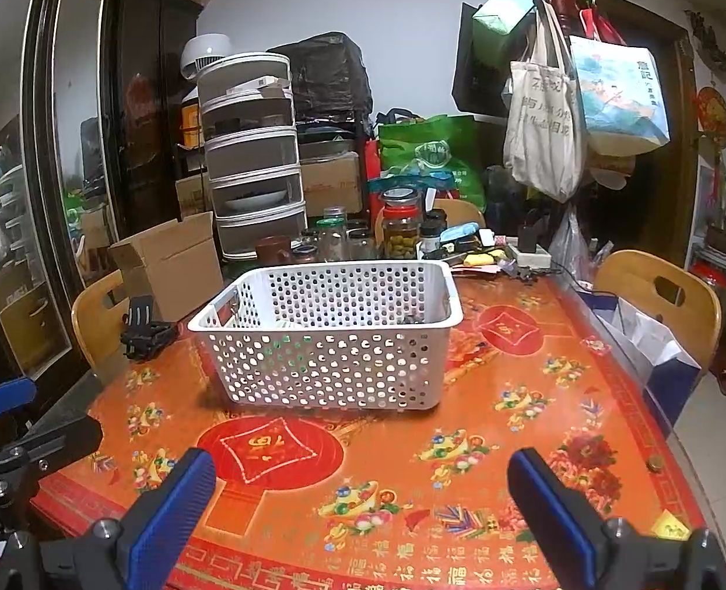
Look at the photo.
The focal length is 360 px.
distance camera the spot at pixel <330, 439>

about 14.6 inches

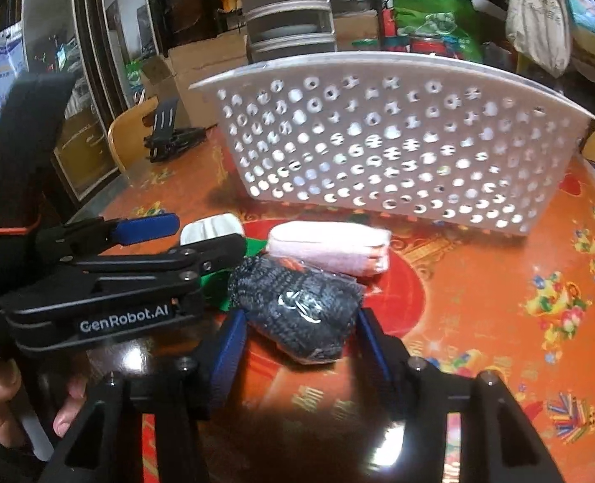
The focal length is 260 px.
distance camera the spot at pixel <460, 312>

about 5.1 inches

